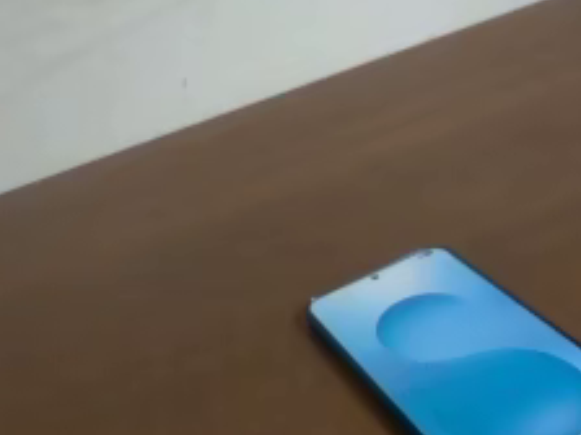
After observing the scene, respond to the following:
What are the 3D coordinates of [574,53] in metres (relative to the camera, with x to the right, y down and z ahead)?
(0.184, -0.110, 0.612)

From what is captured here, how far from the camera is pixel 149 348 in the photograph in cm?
41.2

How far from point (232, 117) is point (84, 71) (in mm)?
115

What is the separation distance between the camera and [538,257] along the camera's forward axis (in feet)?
1.381

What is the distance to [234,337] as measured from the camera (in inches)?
16.02

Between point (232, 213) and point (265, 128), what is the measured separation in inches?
4.41

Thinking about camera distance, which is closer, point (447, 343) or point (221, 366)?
point (447, 343)

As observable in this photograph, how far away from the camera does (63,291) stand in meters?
0.473

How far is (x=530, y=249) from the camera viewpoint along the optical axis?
0.426 m

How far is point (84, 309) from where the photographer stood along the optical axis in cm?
45.3

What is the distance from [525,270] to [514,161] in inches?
4.10

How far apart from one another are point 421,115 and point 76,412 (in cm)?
30.8

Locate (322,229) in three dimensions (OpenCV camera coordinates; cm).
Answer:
(1.5, 0.7, 47.6)

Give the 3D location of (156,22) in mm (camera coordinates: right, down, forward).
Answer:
(-97, -140, 599)

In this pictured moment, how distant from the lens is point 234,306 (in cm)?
43.0

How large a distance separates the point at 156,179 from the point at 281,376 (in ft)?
0.771

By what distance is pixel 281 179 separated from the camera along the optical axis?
0.537 m

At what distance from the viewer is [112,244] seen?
0.506 metres

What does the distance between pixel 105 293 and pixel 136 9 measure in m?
0.229
